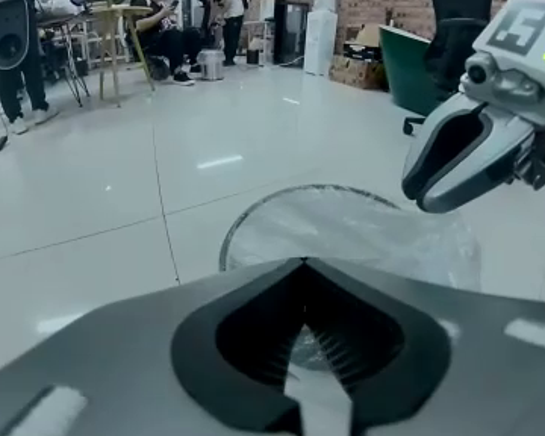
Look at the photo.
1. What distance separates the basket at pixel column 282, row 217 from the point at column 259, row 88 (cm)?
About 194.1cm.
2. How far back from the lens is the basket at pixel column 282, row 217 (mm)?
About 305mm.
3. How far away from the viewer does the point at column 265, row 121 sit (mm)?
About 1209mm.
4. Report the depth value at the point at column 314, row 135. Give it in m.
About 1.068m.
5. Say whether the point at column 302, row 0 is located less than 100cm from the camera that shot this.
No.
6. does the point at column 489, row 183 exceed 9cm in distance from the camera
Yes.
